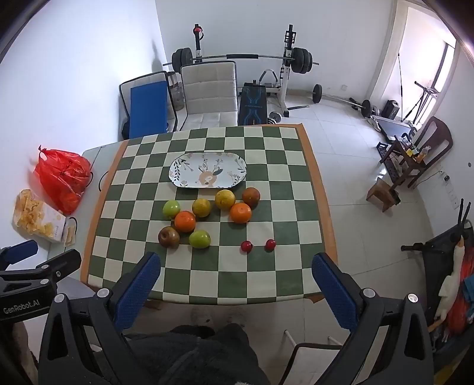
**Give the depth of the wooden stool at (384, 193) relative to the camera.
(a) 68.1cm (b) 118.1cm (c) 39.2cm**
(b)

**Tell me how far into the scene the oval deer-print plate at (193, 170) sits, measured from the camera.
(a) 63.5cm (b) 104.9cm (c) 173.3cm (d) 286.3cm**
(a)

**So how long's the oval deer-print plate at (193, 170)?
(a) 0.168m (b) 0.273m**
(b)

